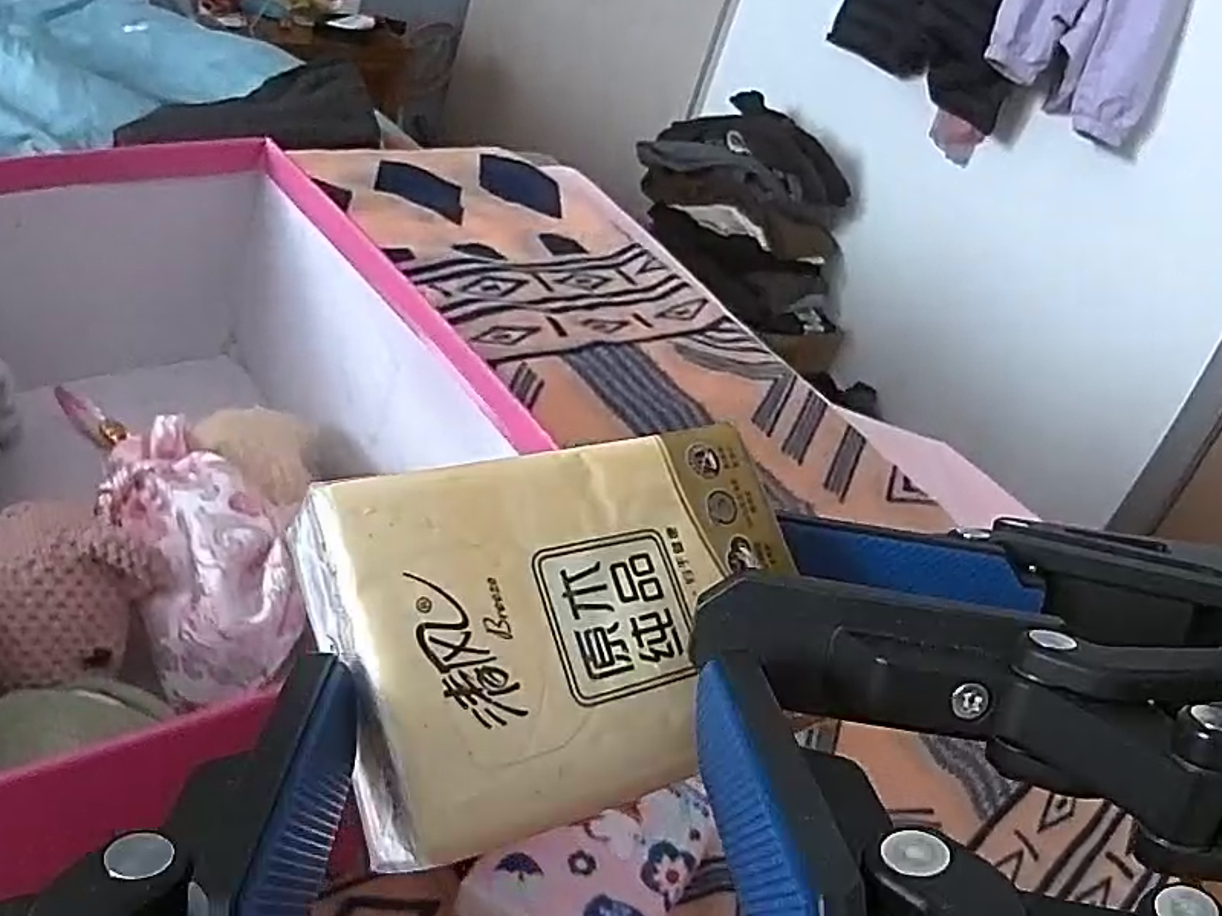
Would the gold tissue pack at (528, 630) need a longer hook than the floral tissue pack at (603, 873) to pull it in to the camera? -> no
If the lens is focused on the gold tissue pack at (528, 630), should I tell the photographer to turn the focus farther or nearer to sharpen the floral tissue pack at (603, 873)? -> farther
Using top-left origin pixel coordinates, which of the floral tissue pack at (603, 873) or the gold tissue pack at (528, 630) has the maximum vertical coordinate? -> the floral tissue pack
